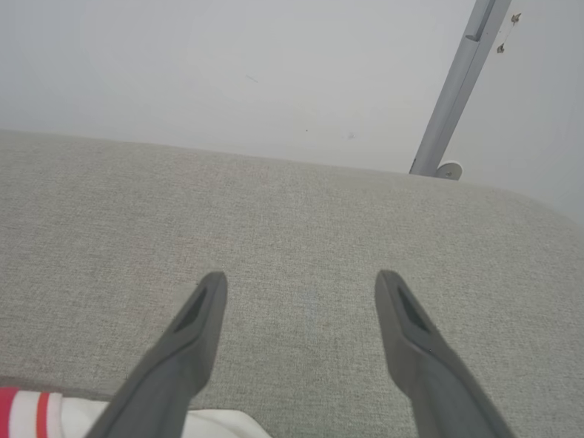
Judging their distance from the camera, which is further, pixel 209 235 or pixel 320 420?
pixel 209 235

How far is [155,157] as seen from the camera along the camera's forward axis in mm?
353

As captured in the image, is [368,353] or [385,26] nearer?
[368,353]

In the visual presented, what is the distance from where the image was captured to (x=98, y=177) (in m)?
0.310

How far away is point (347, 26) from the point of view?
43.3 cm

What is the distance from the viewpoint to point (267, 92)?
1.612 ft

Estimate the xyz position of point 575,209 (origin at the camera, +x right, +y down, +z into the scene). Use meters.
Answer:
(0.541, -0.019, 0.685)

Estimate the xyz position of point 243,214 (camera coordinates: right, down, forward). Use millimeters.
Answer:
(-39, -3, 297)

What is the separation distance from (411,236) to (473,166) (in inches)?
15.47

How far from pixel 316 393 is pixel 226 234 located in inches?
5.14

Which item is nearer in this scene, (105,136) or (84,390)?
(84,390)

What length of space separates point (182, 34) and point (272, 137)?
0.584 feet

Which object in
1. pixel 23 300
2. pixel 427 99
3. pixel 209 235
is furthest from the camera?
pixel 427 99

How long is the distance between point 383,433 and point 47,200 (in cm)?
28.5

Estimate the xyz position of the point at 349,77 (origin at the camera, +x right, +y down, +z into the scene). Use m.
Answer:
(0.076, -0.185, 0.477)

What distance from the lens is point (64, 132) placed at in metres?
0.530

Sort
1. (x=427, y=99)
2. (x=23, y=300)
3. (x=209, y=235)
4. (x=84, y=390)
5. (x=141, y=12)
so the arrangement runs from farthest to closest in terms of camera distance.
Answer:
1. (x=427, y=99)
2. (x=141, y=12)
3. (x=209, y=235)
4. (x=23, y=300)
5. (x=84, y=390)

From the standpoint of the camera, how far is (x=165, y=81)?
1.574ft

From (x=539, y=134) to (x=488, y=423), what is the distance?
2.138 feet

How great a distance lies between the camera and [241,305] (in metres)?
0.233

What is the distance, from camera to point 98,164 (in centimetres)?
32.9

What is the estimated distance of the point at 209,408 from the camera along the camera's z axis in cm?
18.6

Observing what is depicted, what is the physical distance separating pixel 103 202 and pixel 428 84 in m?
0.419
